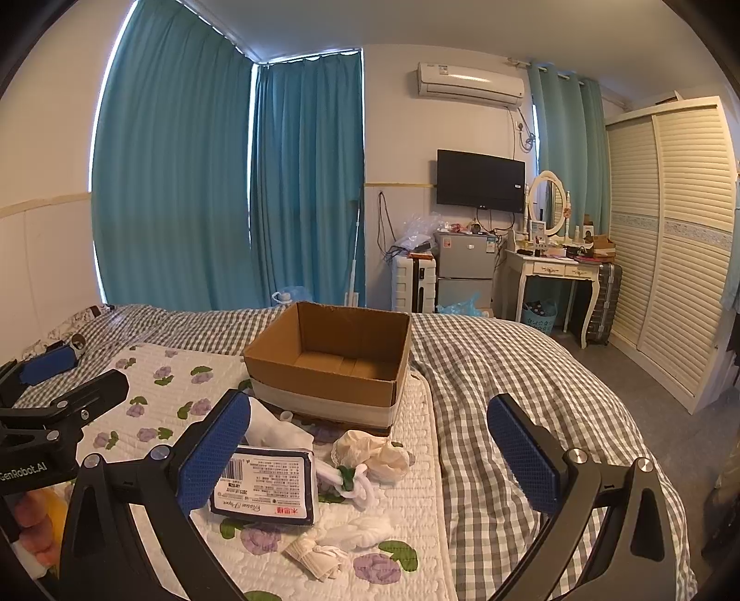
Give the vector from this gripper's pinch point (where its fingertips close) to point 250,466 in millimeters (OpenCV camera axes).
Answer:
(-121, 124, 114)

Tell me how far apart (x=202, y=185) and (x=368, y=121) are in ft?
4.39

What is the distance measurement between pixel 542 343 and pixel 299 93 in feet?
8.20

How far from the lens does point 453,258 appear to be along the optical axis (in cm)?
179.6

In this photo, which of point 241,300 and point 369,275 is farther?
point 369,275

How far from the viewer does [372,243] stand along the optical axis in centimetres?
220.3

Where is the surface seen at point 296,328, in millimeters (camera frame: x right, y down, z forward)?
(-136, 34, 528)

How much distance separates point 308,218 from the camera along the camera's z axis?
2205 mm

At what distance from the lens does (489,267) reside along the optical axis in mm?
1806

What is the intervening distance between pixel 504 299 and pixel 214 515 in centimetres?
224.4

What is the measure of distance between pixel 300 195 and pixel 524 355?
2.11 meters

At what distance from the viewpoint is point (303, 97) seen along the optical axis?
1855mm

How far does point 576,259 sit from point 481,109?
1387mm

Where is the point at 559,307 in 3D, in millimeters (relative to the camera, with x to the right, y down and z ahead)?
(1661, -29, 2078)

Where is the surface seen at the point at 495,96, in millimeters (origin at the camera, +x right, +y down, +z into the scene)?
(990, -1674, 1597)

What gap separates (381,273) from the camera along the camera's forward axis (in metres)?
2.26

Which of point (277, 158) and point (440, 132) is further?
point (277, 158)

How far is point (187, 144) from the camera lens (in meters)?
1.19

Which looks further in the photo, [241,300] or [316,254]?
[316,254]

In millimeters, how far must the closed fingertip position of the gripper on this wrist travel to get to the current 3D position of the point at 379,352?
399

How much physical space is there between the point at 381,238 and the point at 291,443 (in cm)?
201.6

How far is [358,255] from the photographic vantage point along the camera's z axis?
2265mm

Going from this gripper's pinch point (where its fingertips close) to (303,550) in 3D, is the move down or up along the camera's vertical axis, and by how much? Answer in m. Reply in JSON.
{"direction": "down", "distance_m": 0.189}

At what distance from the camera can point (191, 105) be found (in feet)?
3.64

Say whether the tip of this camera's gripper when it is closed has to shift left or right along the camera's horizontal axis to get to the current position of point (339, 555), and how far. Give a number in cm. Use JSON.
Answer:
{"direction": "left", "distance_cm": 2.8}
